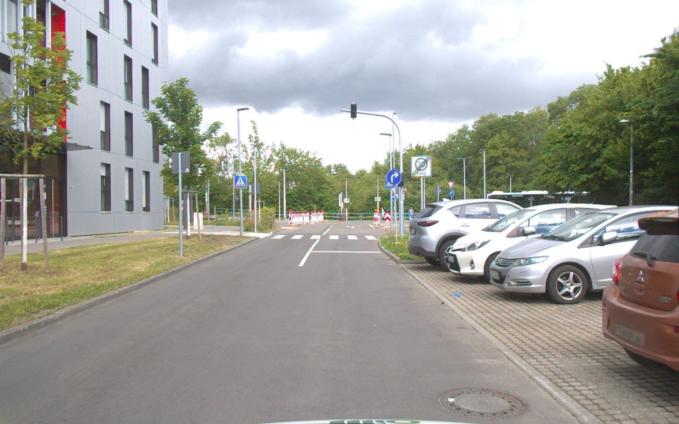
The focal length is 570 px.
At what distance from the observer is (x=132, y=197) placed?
30647 mm

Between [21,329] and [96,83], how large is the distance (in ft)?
74.7

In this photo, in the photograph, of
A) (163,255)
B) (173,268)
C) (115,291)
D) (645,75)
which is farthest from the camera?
(645,75)

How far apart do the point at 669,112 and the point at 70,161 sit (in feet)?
73.0

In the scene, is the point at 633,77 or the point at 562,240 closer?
the point at 562,240

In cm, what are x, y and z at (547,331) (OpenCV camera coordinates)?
(242, 141, 685)

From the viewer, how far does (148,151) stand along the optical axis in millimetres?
32689

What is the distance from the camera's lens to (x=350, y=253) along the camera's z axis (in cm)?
2015

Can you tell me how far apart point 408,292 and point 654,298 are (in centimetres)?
627

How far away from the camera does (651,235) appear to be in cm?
506

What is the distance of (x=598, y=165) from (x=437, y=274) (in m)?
11.3

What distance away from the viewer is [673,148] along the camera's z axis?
1789 centimetres

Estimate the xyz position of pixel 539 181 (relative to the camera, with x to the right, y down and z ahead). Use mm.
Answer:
(8708, -1139, 25603)

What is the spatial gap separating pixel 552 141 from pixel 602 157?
4.50 metres

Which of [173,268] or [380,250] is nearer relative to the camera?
[173,268]

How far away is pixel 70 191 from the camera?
24160 millimetres

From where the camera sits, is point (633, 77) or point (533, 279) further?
point (633, 77)

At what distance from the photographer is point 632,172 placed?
767 inches

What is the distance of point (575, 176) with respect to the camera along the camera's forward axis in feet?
75.6

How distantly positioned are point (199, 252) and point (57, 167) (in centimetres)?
962

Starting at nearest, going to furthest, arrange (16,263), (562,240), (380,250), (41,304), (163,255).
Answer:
(41,304) → (562,240) → (16,263) → (163,255) → (380,250)

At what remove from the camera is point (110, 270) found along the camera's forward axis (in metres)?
12.9

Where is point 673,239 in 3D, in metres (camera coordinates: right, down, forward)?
(2.67, 0.24, 4.66)
